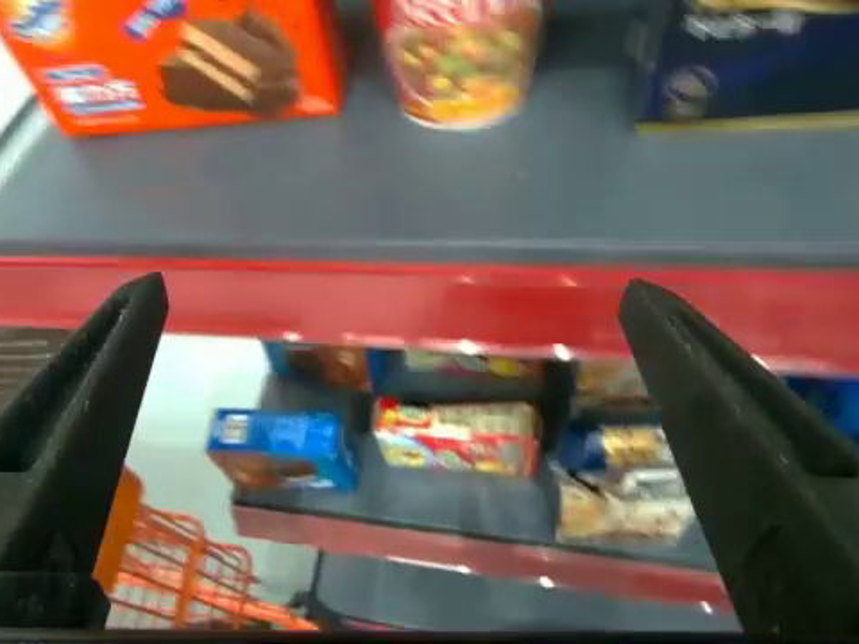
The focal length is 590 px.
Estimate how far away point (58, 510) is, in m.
0.08
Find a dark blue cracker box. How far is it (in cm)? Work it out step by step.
Location: (278, 449)
Edges: (208, 449), (349, 449)
Size in pixels = 349 − 208 = 141 px
Physical size ≈ 14.5 cm
Depth = focal length × physical size / size in pixels = 590 × 14.5 / 141 = 60.7 cm
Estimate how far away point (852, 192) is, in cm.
22.9
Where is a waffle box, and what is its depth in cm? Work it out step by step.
Location: (138, 65)
Edges: (22, 67), (340, 67)
Size in pixels = 340 − 22 = 318 px
Physical size ≈ 17.8 cm
Depth = focal length × physical size / size in pixels = 590 × 17.8 / 318 = 33.0 cm
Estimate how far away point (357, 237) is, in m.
0.27
